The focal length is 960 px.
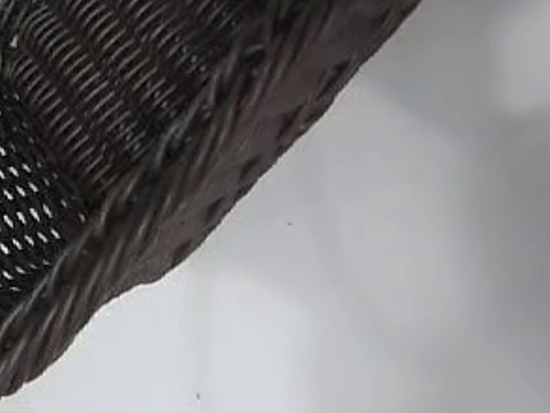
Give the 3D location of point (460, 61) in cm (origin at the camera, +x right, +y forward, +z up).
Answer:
(5.5, 28.4, 4.3)

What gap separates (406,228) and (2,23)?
174mm

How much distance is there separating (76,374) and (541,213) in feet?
0.57

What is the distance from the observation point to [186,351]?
0.32m

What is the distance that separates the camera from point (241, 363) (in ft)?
1.02

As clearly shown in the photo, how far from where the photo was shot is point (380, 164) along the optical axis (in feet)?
0.96

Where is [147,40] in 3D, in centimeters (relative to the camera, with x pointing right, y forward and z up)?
(-4.4, 32.6, 5.7)

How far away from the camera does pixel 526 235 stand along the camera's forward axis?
0.27m

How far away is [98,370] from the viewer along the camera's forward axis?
0.34 m

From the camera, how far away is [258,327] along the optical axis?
30.9 centimetres

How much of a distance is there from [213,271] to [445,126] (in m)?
0.09

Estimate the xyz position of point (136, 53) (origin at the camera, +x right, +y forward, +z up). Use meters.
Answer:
(-0.048, 0.328, 0.053)

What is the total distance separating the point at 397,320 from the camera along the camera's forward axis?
28.5 centimetres

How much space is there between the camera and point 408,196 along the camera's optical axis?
287 millimetres

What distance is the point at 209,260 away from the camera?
0.32 meters

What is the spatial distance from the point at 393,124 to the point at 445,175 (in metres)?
0.02

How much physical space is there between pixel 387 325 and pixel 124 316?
99mm

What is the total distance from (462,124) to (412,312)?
0.06 metres
